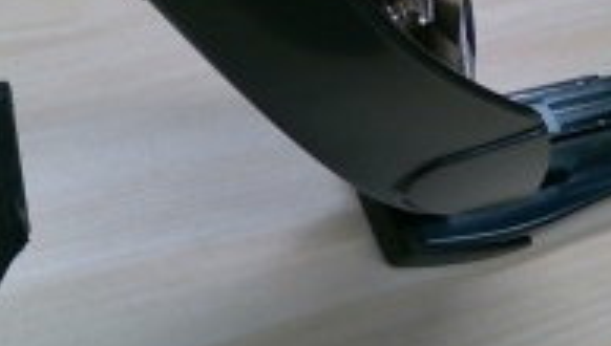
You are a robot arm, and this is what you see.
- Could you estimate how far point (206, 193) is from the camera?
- 0.227 m.
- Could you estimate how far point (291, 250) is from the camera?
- 0.223 m.
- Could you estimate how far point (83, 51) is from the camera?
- 0.242 m.
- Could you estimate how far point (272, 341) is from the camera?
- 0.210 m.
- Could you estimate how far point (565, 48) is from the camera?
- 0.283 m.
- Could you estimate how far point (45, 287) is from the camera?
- 0.204 m.
